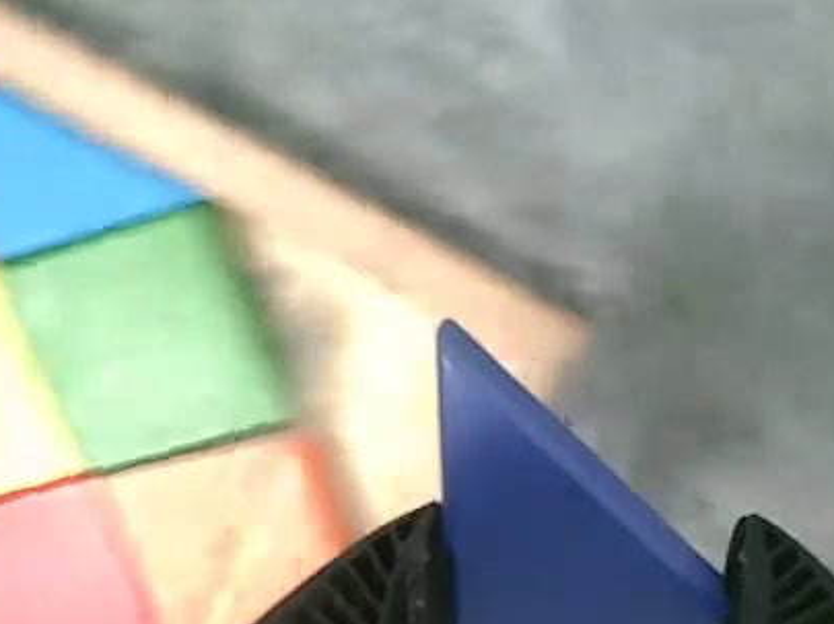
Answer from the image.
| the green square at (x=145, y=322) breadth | 35 millimeters |
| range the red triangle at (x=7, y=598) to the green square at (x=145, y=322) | 57 millimeters |
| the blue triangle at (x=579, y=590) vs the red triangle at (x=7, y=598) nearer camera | The blue triangle |
